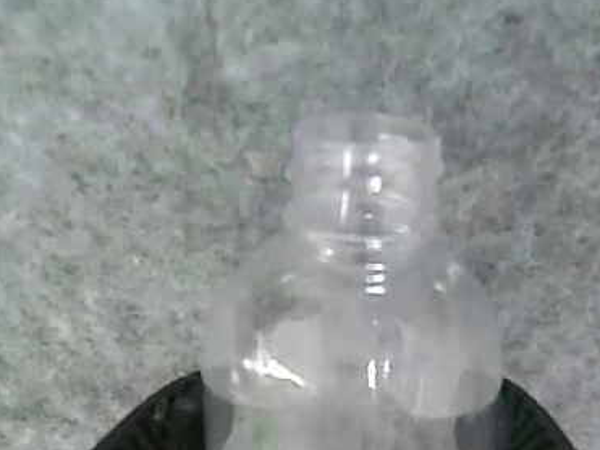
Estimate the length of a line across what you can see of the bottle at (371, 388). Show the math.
Physical size ≈ 4.7 cm
Endpoints: (206, 388), (497, 388)
Size in the image = 497 - 206 = 291 px
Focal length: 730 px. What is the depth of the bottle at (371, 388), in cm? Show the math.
Distance from the camera = focal length × physical size / size in the image = 730 × 4.7 / 291 = 11.8 cm
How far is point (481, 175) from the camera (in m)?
0.112
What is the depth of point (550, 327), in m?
0.124
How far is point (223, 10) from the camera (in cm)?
10.4
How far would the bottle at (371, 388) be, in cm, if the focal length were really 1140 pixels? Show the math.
Distance from the camera = focal length × physical size / size in the image = 1140 × 4.7 / 291 = 18.4 cm
